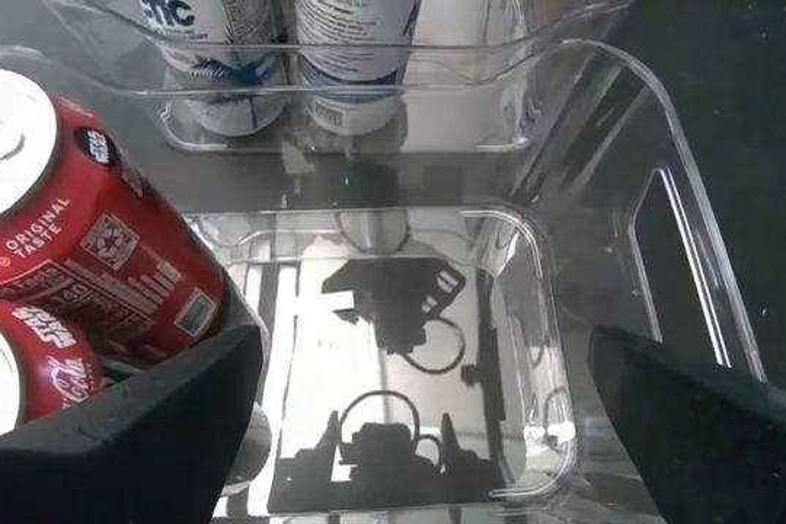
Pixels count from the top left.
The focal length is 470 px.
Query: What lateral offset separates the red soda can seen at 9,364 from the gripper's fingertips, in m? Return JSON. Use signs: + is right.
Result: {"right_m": -0.092}
